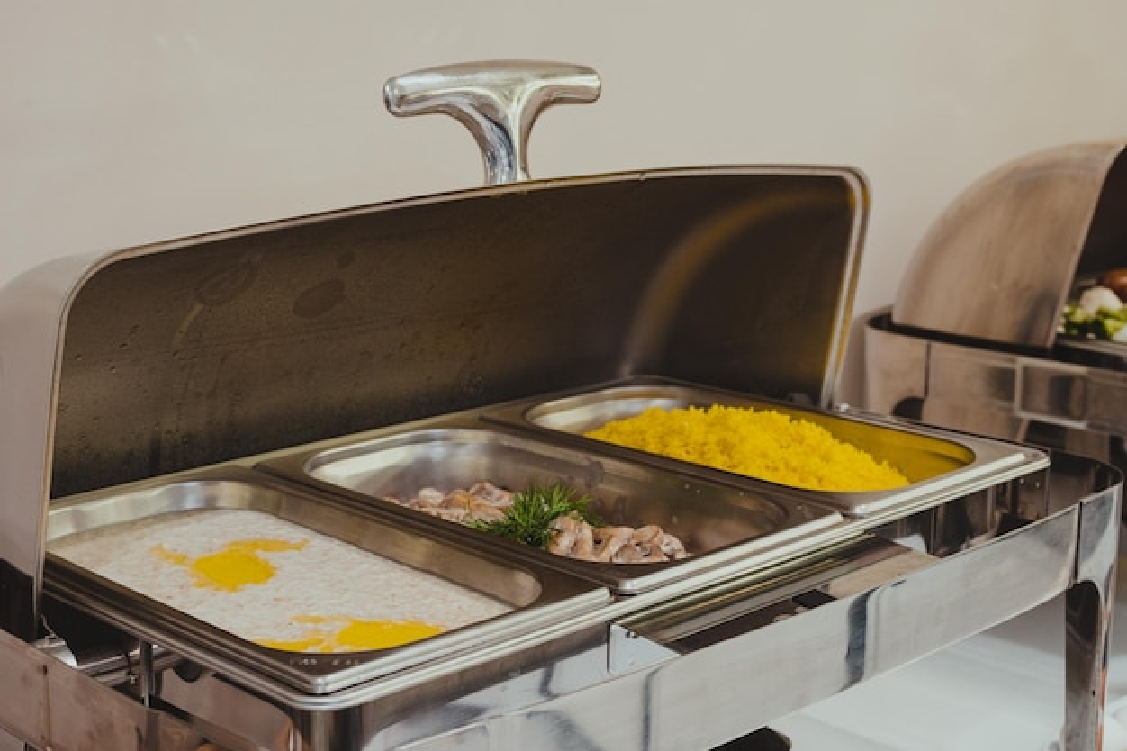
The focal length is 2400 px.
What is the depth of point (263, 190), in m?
1.340
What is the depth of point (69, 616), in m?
1.082
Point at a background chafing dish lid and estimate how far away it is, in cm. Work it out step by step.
Position in the image: (1019, 247)
Endpoints: (904, 326), (1126, 161)
Size in pixels = sqrt((1126 - 904)^2 + (326 - 161)^2) = 277 px
True size: about 18.4 cm
Depth = focal length * true size / size in pixels = 2400 * 18.4 / 277 = 159.4 cm
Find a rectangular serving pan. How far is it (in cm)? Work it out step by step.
Position in the image: (580, 470)
Endpoints: (261, 460), (839, 535)
Size in pixels = sqrt((839 - 261)^2 + (535 - 460)^2) = 583 px
True size: about 30.7 cm
Depth = focal length * true size / size in pixels = 2400 * 30.7 / 583 = 126.4 cm
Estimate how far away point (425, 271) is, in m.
1.267
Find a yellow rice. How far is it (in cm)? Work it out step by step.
Position in the image: (753, 445)
Endpoints: (591, 431), (904, 478)
Size in pixels = sqrt((904 - 591)^2 + (478 - 431)^2) = 317 px
True size: about 17.2 cm
Depth = focal length * true size / size in pixels = 2400 * 17.2 / 317 = 130.2 cm
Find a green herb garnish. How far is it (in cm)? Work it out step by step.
Position in the image: (539, 514)
Endpoints: (476, 528), (589, 499)
Size in pixels = sqrt((589 - 476)^2 + (528 - 499)^2) = 117 px
True size: about 5.8 cm
Depth = focal length * true size / size in pixels = 2400 * 5.8 / 117 = 119.0 cm
